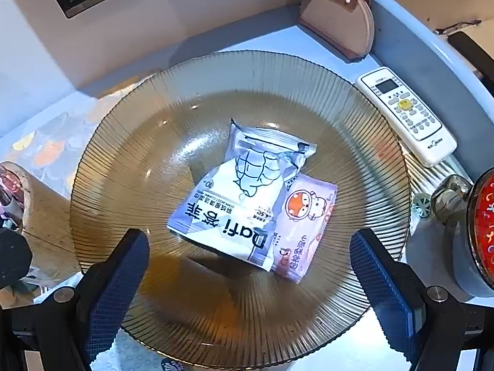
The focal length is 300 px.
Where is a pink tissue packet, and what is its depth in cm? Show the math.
Position in the image: (309, 201)
Opposite edges: (276, 218), (322, 236)
Span in the image = √((322 - 276)² + (236 - 218)²) = 49 px
Real span ≈ 4.0 cm
Depth = focal length × real span / span in the image = 300 × 4.0 / 49 = 24.5 cm
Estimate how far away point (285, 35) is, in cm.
38.3
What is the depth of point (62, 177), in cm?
31.5
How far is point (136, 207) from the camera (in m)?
0.260
